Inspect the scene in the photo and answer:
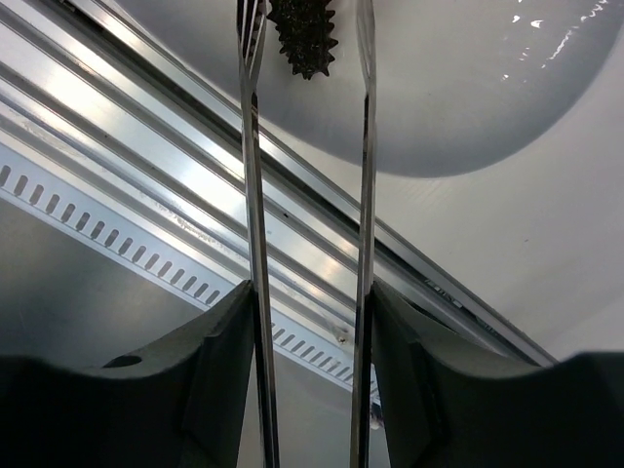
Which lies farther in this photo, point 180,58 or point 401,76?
point 401,76

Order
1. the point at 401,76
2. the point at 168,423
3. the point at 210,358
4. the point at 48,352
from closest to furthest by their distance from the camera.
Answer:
the point at 168,423, the point at 210,358, the point at 401,76, the point at 48,352

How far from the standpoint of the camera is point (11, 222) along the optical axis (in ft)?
0.889

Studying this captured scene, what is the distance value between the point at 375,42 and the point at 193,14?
3.79 inches

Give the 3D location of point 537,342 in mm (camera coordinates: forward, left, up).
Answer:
(351, -206, -97)

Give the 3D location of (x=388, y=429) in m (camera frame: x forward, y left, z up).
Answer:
(0.109, -0.021, -0.055)

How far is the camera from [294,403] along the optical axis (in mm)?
391

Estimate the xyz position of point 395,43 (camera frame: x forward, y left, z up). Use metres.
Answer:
(0.209, -0.044, 0.107)

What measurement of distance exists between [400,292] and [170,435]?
0.272 metres

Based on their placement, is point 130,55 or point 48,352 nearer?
point 130,55

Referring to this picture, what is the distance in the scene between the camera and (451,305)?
1.074 feet

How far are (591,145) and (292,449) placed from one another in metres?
0.416

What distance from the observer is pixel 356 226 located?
28.3 centimetres

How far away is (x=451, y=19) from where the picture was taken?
203 millimetres

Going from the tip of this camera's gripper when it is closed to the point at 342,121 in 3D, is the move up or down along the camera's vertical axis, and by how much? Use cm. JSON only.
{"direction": "up", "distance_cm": 8.6}

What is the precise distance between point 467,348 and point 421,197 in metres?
0.198

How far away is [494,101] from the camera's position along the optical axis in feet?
0.716

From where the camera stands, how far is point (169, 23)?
18.4cm

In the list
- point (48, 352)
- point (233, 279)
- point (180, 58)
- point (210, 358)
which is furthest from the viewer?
point (48, 352)

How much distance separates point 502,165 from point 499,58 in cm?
7.1

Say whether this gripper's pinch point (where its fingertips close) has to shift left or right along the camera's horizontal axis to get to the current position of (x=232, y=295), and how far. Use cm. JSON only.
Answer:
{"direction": "left", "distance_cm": 2.5}

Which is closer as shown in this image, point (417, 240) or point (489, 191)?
point (489, 191)

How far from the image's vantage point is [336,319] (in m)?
0.329

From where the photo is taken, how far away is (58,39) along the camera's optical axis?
212 millimetres

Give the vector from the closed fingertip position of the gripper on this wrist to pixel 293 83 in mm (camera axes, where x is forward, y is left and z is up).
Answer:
(62, 10, 105)

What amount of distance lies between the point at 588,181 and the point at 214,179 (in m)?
0.259

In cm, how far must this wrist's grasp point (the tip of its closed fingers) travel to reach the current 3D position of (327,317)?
18.4
